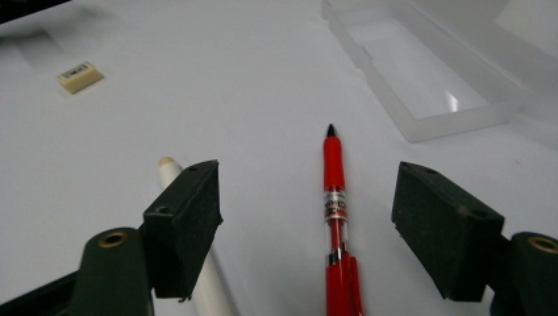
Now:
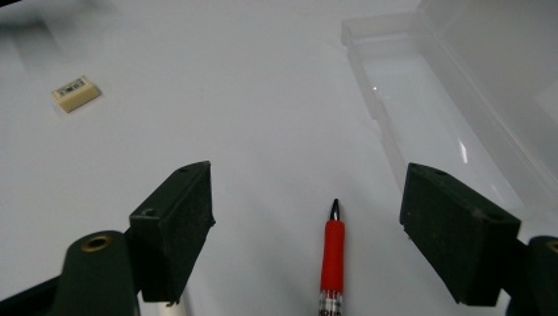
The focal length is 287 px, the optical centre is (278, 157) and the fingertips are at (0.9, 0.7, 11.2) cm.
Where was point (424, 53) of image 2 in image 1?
[397, 16]
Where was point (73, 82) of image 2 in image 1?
[76, 67]
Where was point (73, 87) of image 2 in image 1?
[77, 71]
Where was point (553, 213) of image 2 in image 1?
[524, 114]
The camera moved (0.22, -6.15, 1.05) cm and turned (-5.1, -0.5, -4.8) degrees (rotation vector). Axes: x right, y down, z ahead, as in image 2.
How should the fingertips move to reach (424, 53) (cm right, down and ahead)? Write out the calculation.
Same point in image 1: (397, 16)
Lens distortion: small
With the camera's turn undone = (397, 16) rotated by (5.1, 0.5, 4.8) degrees = (419, -6)
Parallax in y = -6 − 53 = -59 px
Pixels from centre = -6 − 157 = -163 px
Depth = (focal length × move down − pixels from centre × move ahead) ÷ parallax = (287 × (-6.15) − (-163) × 1.05) ÷ (-59) = (-1765.05 − (-171.15)) ÷ (-59) = -1593.9 ÷ (-59) = 27.0 cm
Right of the camera ≈ 13.8 cm
Down from the camera ≈ -10.0 cm
From the fingertips = (right, down, depth) − fingertips = (13.8, -10.0, 27.0) − (0.9, 0.7, 11.2) = (12.9, -10.7, 15.8) cm
Is that point where the fingertips would close? no
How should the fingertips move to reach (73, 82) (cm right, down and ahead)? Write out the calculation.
Same point in image 1: (76, 67)
Lens distortion: small
With the camera's turn undone = (76, 67) rotated by (5.1, 0.5, 4.8) degrees = (82, 21)
Parallax in y = 21 − 82 = -61 px
Pixels from centre = 21 − 157 = -136 px
Depth = (focal length × move down − pixels from centre × move ahead) ÷ parallax = (287 × (-6.15) − (-136) × 1.05) ÷ (-61) = (-1765.05 − (-142.8)) ÷ (-61) = -1622.25 ÷ (-61) = 26.6 cm
Right of the camera ≈ -19.2 cm
Down from the camera ≈ -7.1 cm
From the fingertips = (right, down, depth) − fingertips = (-19.2, -7.1, 26.6) − (0.9, 0.7, 11.2) = (-20.1, -7.8, 15.4) cm
Is that point where the fingertips would close? no
